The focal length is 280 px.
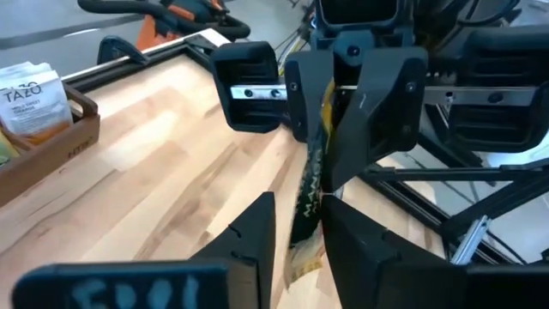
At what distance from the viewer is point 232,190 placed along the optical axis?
1.435 ft

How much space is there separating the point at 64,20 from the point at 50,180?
1.994 meters

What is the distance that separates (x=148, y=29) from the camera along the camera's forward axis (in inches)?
62.61

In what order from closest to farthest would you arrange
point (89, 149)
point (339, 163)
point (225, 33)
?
point (339, 163) → point (89, 149) → point (225, 33)

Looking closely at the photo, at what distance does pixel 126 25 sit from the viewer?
2.019 metres

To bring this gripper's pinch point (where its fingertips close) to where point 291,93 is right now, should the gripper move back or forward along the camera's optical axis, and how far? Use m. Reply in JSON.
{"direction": "forward", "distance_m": 0.051}

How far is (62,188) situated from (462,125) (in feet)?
1.302

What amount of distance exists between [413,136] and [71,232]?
342mm

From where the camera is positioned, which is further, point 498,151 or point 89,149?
point 89,149

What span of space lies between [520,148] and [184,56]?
2.002ft

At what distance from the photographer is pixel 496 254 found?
653 mm

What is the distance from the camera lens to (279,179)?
1.652 ft

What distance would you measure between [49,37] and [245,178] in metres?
1.826

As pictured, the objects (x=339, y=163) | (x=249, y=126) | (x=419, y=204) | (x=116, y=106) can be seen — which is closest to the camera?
(x=339, y=163)

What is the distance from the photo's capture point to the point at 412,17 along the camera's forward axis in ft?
0.513

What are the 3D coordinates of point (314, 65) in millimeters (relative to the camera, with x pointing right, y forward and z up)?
(20, 148, 49)

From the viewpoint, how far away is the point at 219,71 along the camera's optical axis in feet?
0.613

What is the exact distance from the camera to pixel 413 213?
63.2 centimetres

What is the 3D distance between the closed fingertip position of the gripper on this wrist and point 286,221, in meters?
0.350

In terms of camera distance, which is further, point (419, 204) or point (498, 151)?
point (419, 204)

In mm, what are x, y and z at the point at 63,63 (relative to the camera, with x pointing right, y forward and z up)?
(-1178, 1513, 517)

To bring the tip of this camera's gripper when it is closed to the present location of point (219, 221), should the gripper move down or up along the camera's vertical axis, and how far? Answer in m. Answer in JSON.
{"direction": "down", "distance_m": 0.072}

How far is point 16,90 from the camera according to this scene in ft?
0.911

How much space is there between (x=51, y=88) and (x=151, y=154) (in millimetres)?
141

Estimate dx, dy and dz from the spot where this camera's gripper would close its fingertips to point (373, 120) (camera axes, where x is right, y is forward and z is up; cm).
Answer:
(3.6, 2.3, 3.6)

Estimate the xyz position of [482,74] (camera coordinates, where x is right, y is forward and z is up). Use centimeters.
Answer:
(10.6, 14.2, 4.3)

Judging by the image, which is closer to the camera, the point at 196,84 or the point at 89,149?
the point at 89,149
